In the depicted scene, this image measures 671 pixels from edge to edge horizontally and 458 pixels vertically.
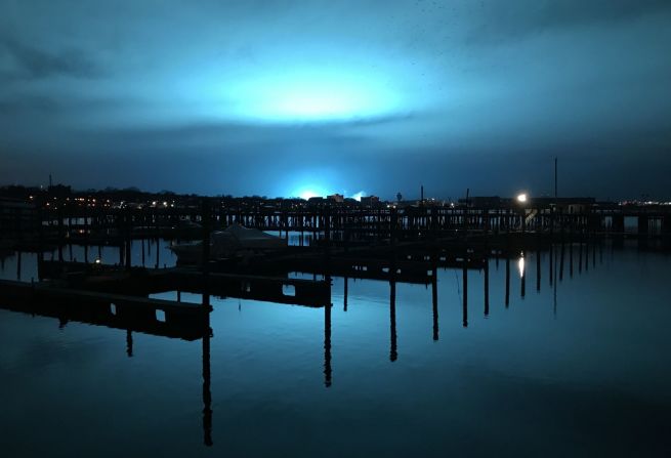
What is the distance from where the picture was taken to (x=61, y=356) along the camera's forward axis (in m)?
13.9

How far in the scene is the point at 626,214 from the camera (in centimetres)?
6306

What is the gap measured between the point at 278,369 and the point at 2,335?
9.50m

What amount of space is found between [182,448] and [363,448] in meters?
3.11

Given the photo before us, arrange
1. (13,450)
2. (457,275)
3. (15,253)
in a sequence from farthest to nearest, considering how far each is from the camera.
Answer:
(15,253) → (457,275) → (13,450)

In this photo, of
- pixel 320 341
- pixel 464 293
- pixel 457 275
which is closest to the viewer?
pixel 320 341

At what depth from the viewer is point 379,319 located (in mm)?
18812

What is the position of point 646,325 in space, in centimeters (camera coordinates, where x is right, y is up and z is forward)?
(1144, -354, 1903)

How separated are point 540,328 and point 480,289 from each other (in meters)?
8.81

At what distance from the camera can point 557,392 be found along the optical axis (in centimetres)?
1138

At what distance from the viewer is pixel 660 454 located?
8.63m

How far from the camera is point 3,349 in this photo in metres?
14.6

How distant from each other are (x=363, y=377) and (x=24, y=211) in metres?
41.8

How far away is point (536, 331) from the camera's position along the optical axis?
17.5 m

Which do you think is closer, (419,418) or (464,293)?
(419,418)

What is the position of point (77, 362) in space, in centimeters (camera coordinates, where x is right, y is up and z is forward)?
(-664, -343, 1333)

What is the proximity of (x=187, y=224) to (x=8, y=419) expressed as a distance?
43.2 metres

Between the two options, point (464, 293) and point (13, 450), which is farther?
point (464, 293)

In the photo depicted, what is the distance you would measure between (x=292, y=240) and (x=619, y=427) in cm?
5342

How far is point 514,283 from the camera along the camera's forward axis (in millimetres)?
28484

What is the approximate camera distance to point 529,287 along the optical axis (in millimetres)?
27125

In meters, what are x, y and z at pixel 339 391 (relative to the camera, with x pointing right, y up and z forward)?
(0.09, -3.60, 11.45)
